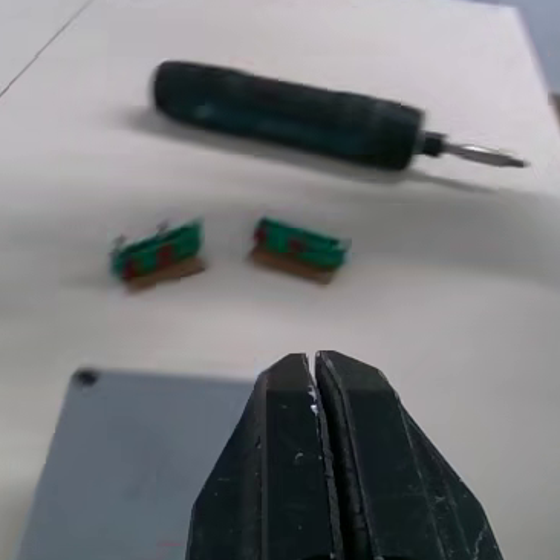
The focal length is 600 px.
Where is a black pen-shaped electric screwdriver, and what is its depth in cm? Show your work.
Position in the image: (374, 133)
Opposite edges: (153, 86), (526, 164)
Size in the image = √((526 − 153)² + (164 − 86)²) = 381 px
True size ≈ 24.0 cm
Distance = focal length × true size / size in the image = 600 × 24.0 / 381 = 37.8 cm
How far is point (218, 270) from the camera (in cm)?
31.0
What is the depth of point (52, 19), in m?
0.503
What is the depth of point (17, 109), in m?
0.398
